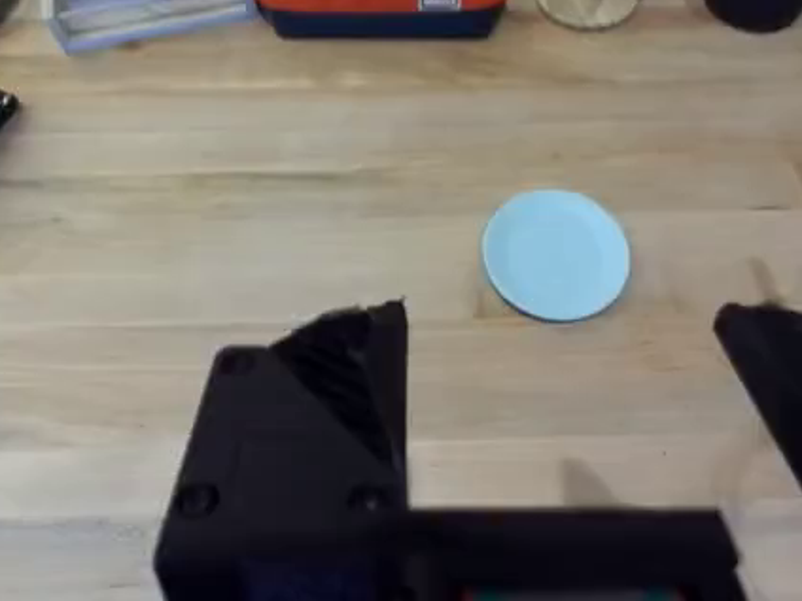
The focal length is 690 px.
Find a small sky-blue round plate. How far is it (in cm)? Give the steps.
Location: (553, 244)
Edge pixels: (483, 255), (628, 255)
Size in the image = 628 - 483 = 145 px
Actual size ≈ 11.4 cm
Distance = focal length × actual size / size in the image = 690 × 11.4 / 145 = 54.2 cm
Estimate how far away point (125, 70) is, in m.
0.64
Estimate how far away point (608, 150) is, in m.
0.59
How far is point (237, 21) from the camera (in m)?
0.66
